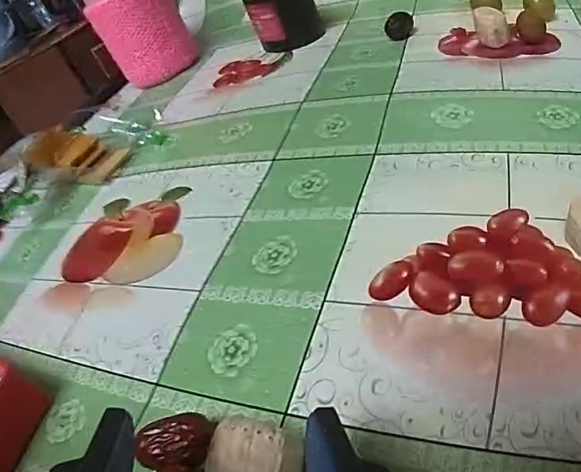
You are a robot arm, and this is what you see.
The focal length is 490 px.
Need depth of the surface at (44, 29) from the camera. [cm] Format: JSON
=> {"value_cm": 135.3}
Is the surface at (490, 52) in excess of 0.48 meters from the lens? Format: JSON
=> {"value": false}
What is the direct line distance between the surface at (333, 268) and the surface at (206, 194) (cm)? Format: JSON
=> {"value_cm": 10.4}
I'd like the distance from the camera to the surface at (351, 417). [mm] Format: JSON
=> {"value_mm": 147}
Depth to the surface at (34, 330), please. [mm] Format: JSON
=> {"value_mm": 233}
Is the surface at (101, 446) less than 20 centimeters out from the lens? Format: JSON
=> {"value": true}
